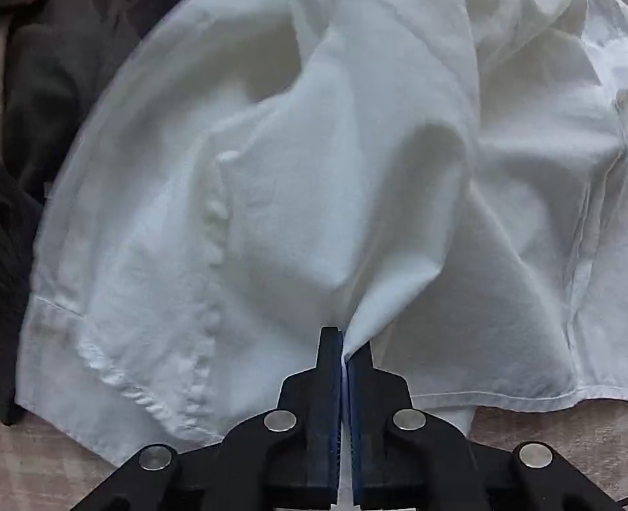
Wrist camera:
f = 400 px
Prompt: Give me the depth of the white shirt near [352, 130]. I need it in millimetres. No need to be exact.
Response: about 112 millimeters

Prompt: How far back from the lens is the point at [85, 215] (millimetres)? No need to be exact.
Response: about 130 millimeters

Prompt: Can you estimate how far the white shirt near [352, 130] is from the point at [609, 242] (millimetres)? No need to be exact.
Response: about 158 millimeters

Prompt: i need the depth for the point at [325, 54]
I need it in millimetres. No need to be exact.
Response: about 118 millimeters

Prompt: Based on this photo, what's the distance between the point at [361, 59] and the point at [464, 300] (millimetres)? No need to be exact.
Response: about 90 millimeters

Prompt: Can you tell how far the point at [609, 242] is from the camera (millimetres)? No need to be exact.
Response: about 171 millimeters

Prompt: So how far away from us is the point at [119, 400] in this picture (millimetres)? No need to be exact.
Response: about 133 millimeters

